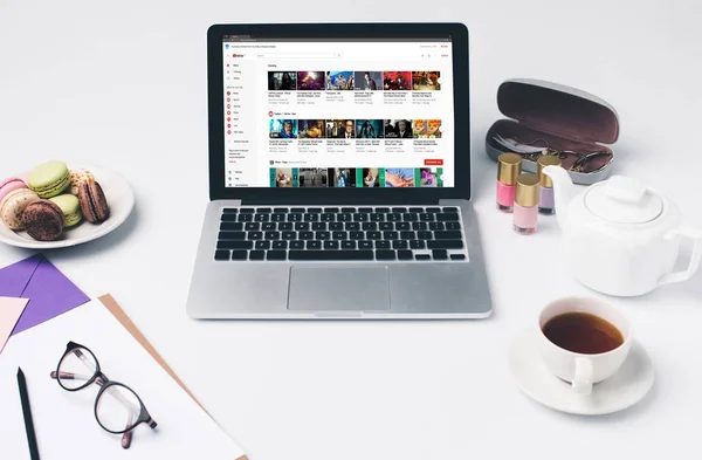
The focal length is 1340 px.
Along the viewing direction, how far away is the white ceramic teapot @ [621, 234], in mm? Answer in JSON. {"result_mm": 1378}
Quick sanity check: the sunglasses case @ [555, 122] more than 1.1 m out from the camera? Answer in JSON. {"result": true}
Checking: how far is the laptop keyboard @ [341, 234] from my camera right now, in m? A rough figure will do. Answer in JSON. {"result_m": 1.50}
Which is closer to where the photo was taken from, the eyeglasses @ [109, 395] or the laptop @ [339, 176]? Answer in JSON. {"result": "eyeglasses"}
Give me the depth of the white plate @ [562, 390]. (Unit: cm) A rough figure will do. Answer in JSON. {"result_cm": 131}
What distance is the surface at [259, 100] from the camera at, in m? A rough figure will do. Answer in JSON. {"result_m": 1.53}
